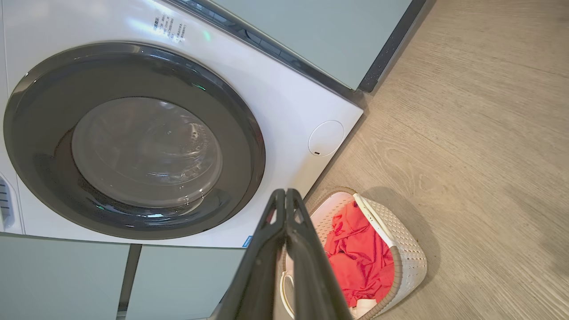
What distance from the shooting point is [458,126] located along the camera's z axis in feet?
1.410

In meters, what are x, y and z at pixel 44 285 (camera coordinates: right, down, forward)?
(-0.705, 0.375, 0.599)

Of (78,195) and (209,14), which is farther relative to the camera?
(78,195)

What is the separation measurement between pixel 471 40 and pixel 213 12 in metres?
0.528

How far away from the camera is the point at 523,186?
1.073 ft

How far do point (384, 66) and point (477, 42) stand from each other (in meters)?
0.200

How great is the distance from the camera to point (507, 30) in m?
0.391

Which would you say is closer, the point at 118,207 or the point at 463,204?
the point at 463,204

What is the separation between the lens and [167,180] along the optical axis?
1.847 ft

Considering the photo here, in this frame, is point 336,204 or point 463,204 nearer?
point 463,204

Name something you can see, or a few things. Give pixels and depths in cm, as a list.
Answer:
- laundry basket (406,249): 35.8 cm

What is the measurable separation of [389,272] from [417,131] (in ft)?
1.026

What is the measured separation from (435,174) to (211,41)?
0.514m

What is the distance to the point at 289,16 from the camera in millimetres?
433

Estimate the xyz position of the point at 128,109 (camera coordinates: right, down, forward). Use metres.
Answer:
(-0.308, -0.099, 0.432)

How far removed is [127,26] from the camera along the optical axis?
35.1 cm

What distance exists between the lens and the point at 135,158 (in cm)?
50.3

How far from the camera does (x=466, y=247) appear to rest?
37.0 cm
